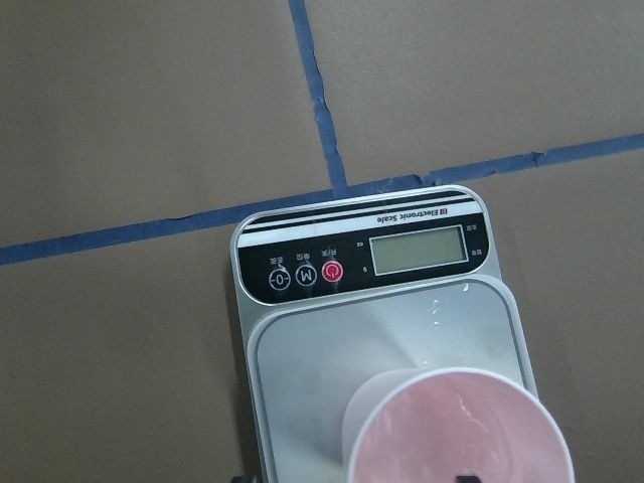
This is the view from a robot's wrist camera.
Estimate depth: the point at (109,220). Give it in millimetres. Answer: 271 millimetres or so.
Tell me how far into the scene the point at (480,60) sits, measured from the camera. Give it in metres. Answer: The camera is 0.306 metres from the point at (480,60).
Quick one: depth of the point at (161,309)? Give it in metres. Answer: It's roughly 0.267 metres from the lens.
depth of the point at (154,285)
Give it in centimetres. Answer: 26.8 centimetres.
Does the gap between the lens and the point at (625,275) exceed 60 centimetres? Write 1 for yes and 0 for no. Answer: 0
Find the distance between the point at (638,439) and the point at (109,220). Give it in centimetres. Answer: About 34.3 centimetres apart.
